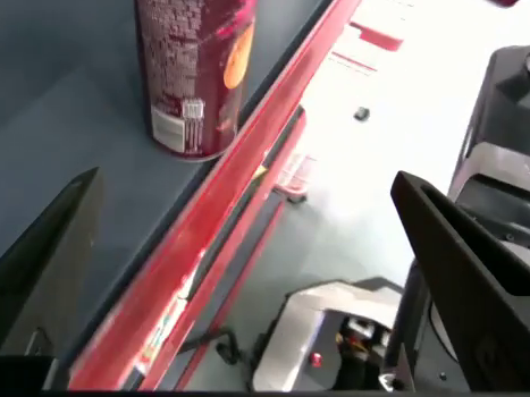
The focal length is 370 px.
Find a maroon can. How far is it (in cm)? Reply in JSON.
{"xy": [194, 20], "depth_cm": 17.2}
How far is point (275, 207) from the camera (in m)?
1.21
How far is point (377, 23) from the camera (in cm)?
68.6
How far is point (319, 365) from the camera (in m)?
0.90
